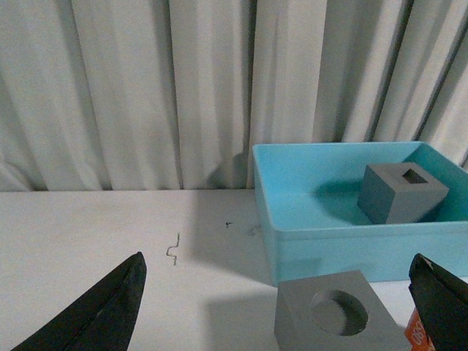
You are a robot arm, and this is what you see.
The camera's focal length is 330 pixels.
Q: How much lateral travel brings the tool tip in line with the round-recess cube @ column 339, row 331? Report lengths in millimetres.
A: From here, 80 millimeters right.
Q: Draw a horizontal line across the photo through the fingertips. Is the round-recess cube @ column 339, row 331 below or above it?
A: In the photo, the round-recess cube @ column 339, row 331 is below the fingertips.
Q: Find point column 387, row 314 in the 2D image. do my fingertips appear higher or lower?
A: In the 2D image, the fingertips appear higher than point column 387, row 314.
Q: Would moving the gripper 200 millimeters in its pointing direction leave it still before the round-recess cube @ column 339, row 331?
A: no
